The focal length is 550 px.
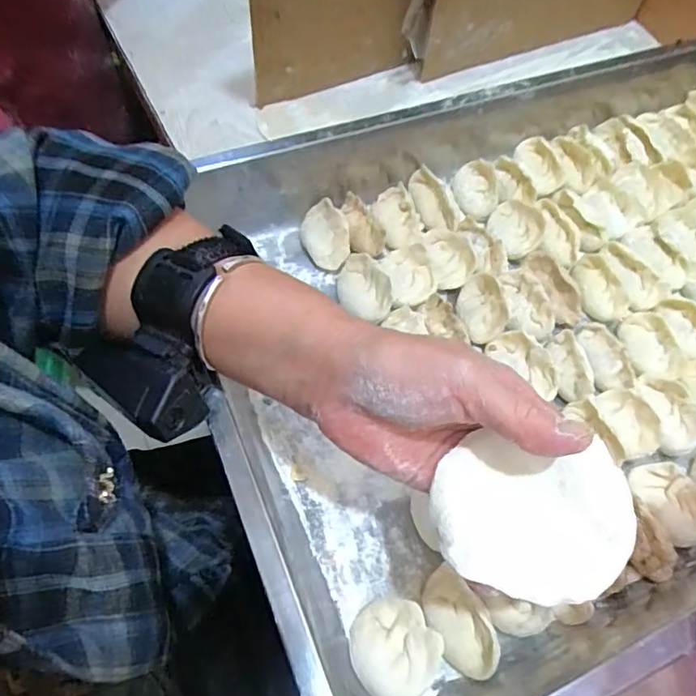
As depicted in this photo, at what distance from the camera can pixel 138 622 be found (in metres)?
0.234

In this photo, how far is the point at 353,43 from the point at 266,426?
1.641 feet

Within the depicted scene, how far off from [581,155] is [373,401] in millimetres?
376

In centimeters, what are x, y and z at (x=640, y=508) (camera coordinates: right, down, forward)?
(17.2, 9.5, 31.4)

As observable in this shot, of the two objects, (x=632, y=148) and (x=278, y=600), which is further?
(x=632, y=148)

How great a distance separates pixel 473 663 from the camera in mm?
284

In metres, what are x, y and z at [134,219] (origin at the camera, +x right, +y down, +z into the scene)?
(-0.104, -0.063, 0.275)

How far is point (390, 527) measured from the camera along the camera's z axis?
335 millimetres

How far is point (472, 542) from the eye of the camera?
0.227 meters

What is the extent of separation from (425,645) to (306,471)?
4.87 inches

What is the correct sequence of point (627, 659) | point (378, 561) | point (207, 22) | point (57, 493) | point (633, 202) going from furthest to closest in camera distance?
1. point (207, 22)
2. point (633, 202)
3. point (378, 561)
4. point (627, 659)
5. point (57, 493)

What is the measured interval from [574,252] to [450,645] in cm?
30.9

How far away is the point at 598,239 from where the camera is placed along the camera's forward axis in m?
0.444

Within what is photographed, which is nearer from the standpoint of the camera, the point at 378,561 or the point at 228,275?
the point at 228,275

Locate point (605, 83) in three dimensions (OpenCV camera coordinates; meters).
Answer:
(0.246, -0.252, 0.522)

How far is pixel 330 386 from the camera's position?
0.242 meters

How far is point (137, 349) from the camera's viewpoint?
0.282m

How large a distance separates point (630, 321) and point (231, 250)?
0.302 m

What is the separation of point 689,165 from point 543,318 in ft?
0.757

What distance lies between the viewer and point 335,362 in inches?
9.40

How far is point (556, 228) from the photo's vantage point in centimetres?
44.5

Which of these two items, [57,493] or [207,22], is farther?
[207,22]

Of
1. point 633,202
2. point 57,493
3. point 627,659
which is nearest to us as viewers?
point 57,493
